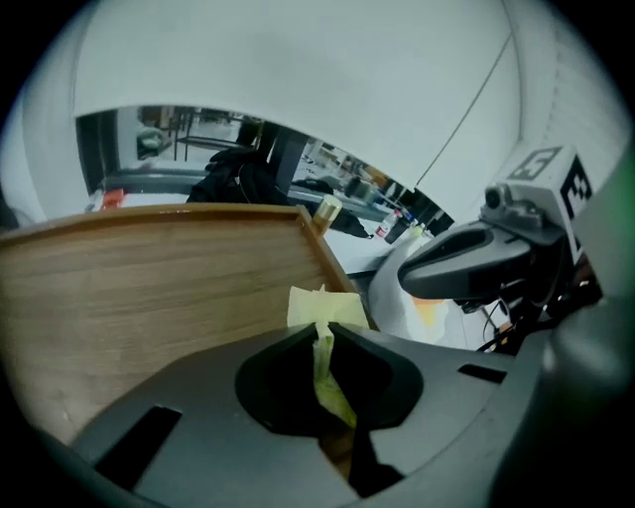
point (x=187, y=260) or point (x=256, y=208) nearer to camera
Point (x=187, y=260).
Depth of the pale yellow cloth @ (x=316, y=307) from the viewer? Say it as you would aloud.
Twelve centimetres.
how far away is point (x=339, y=285) from the camera in this shot
Say it as you would aloud.
Fourteen centimetres.
How far away from the viewer does point (x=395, y=340) sit? Say it as you would aloud.
Seven centimetres.
Depth to point (x=380, y=343), please. Say it as you would aloud.
Six centimetres.
What's the depth to point (x=314, y=227)? Say it as you would aloud.
Seventeen centimetres.
